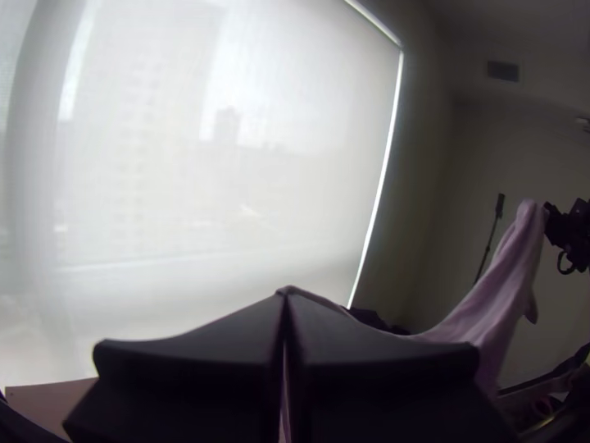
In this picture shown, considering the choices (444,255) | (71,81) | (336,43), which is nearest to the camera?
(71,81)

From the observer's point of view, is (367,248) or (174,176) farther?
(367,248)

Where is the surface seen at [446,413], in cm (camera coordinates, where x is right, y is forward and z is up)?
(2.7, 3.6, -3.4)

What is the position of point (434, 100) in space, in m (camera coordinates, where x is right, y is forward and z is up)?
(0.863, 1.474, 0.743)

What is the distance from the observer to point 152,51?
518 mm

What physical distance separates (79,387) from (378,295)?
1.56 metres

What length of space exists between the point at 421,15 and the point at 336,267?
4.949ft

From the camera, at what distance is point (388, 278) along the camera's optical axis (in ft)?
5.38

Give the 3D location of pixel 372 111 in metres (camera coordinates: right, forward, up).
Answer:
(0.331, 1.110, 0.465)

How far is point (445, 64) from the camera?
4.876 ft

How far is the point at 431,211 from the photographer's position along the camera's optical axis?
1.83 m

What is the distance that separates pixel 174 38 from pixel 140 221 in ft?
1.53

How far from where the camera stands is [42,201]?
1.436ft

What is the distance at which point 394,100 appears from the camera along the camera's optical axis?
119.5cm

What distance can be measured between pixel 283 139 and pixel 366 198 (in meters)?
0.54

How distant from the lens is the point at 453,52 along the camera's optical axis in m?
1.42

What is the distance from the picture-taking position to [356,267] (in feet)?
4.41

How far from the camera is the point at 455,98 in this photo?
165.0 centimetres

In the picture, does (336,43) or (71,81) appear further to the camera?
(336,43)

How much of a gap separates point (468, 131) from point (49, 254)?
2305 millimetres

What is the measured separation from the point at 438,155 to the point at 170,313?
1778 mm

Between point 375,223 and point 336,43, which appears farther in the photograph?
point 375,223

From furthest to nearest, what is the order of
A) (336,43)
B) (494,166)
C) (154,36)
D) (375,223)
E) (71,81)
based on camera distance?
(494,166) > (375,223) > (336,43) > (154,36) > (71,81)
